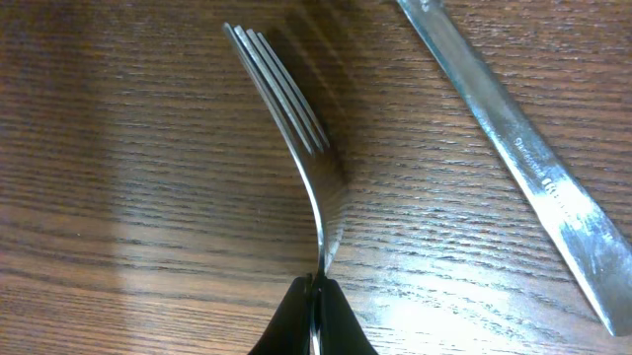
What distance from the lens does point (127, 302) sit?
0.118 metres

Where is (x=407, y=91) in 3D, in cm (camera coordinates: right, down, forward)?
(2.7, -2.4, 9.0)

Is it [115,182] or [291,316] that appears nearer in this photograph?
[291,316]

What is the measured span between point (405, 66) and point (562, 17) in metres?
0.040

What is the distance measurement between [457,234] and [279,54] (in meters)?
0.076

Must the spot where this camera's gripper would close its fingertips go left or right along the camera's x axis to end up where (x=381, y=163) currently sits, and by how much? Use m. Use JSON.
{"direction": "right", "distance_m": 0.021}

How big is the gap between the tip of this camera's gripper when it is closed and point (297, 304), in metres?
0.022

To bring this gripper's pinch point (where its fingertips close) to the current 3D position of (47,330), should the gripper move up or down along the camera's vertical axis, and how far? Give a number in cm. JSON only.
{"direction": "down", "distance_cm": 2.6}

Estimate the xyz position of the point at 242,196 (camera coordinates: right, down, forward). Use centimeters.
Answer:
(-2.3, 0.7, 10.3)

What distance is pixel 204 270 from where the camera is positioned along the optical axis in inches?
4.38

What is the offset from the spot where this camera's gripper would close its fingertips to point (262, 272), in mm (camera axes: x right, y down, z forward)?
(-17, -2, 14)

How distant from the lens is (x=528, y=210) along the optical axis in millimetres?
95

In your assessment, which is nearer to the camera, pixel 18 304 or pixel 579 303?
pixel 579 303

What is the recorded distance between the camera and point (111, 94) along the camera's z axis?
0.099m

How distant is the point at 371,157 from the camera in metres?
0.096

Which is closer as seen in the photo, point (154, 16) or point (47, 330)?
point (154, 16)

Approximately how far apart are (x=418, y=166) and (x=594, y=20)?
0.057 meters

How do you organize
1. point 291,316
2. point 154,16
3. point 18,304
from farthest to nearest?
point 18,304 → point 154,16 → point 291,316

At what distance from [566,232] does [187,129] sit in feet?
0.389

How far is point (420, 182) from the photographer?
0.315 ft

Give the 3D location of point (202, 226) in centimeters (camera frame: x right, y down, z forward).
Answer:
(-3.7, 1.7, 10.7)

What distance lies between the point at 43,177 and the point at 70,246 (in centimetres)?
2.6

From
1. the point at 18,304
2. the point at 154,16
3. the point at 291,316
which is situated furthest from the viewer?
the point at 18,304

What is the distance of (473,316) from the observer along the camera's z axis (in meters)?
0.105

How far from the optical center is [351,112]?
0.093 m

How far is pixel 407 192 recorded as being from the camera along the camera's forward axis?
97mm
